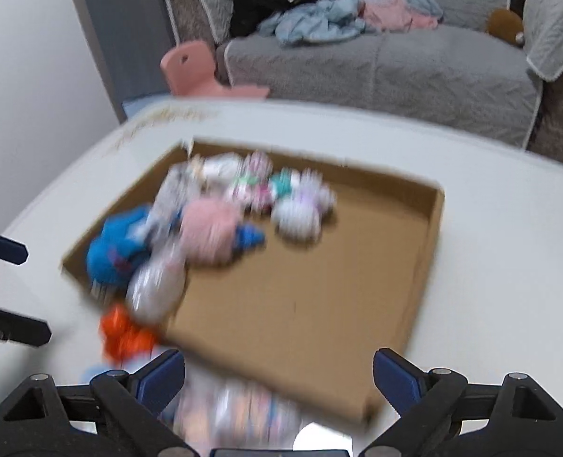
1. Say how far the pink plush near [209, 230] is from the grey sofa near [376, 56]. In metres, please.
That's roughly 0.981m.
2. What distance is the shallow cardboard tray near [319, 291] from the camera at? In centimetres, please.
That's 29.4cm.
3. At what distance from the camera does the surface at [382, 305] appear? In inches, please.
Roughly 10.8in.
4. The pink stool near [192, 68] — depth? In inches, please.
45.2in from the camera.
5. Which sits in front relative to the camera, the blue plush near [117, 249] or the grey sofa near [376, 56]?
The blue plush is nearer.
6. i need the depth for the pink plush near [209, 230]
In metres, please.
Somewhere near 0.307m.
